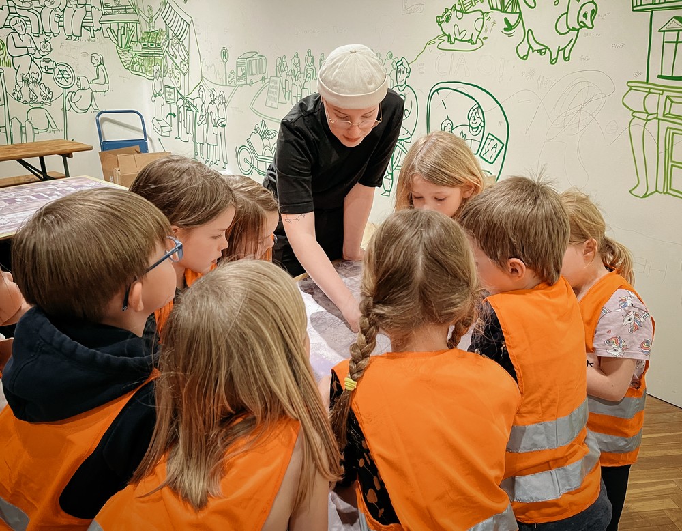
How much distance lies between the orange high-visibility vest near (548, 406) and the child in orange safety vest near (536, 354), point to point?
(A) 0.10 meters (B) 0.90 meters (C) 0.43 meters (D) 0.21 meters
A
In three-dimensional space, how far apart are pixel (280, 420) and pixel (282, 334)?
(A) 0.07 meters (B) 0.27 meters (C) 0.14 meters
C
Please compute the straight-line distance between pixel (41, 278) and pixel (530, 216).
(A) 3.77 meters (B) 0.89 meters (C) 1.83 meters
B
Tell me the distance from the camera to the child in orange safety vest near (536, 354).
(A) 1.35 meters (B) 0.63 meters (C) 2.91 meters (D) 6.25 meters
A
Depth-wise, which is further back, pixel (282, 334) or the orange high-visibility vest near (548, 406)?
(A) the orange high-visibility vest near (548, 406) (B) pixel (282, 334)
A
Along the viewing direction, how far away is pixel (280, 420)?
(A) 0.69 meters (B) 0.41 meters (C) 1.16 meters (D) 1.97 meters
C
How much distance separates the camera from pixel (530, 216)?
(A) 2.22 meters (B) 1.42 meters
B
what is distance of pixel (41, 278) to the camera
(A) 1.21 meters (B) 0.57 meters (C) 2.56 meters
A
